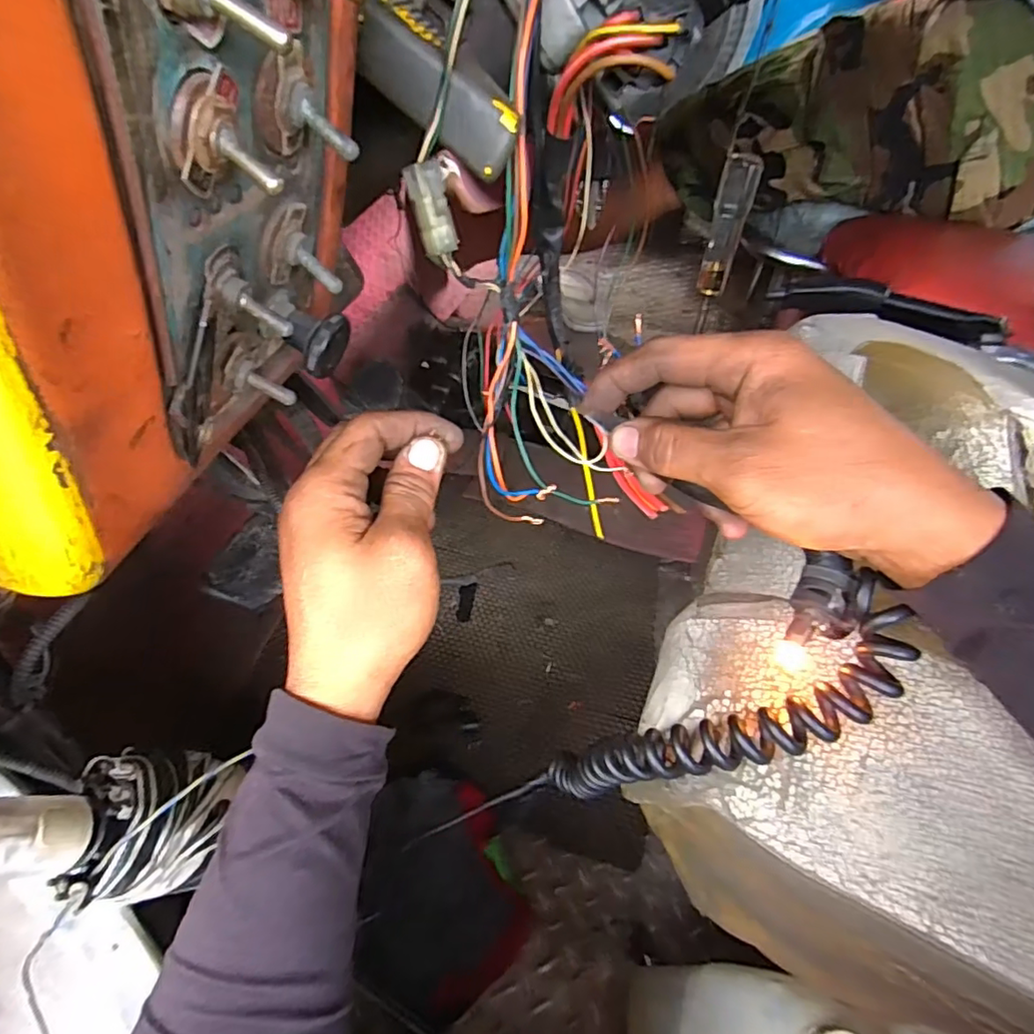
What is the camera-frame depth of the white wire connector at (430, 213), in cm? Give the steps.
Edge pixels: (419, 162), (446, 267)
Physical size parallel to the image plane ~ 4.6 cm
Apparent size = sqrt((446 - 419)**2 + (267 - 162)**2) = 108 px
Focal length ~ 590 px
Distance = focal length * physical size / apparent size = 590 * 4.6 / 108 = 25.1 cm
